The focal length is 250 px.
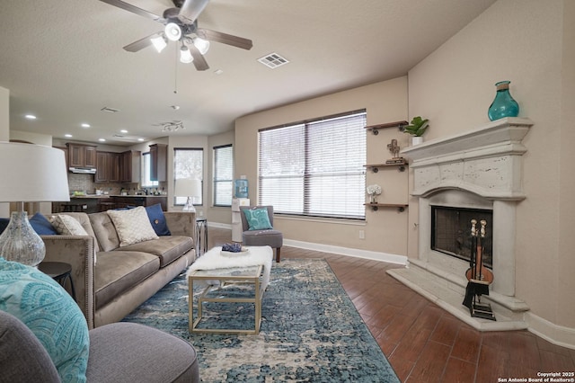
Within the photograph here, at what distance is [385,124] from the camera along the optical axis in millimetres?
3715

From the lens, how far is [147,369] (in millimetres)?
873

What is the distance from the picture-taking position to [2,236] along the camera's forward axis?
137 centimetres

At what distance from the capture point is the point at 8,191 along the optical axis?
122cm

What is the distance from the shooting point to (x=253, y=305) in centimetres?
234

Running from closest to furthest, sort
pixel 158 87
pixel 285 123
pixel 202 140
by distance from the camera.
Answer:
pixel 158 87
pixel 285 123
pixel 202 140

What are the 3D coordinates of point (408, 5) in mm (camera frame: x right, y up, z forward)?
(1114, 1711, 2336)

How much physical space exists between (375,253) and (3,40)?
533 cm

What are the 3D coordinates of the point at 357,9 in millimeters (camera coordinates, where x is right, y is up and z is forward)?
(652, 1703, 2371)

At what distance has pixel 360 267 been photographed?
3529mm

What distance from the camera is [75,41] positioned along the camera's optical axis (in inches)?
111

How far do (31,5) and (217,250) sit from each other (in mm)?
2790

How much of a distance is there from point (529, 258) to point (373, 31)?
253 centimetres

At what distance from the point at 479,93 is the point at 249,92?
3.23m

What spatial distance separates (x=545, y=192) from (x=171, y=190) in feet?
25.8

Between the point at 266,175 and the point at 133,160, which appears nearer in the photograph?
the point at 266,175

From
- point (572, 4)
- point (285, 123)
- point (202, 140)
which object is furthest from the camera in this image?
point (202, 140)

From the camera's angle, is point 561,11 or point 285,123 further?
point 285,123

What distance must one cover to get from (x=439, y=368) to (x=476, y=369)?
224 millimetres

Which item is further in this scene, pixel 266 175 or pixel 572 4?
pixel 266 175

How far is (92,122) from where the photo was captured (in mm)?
6156

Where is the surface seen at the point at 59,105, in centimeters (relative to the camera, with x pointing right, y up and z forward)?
(-441, 166, 491)

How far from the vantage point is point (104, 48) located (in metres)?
2.99
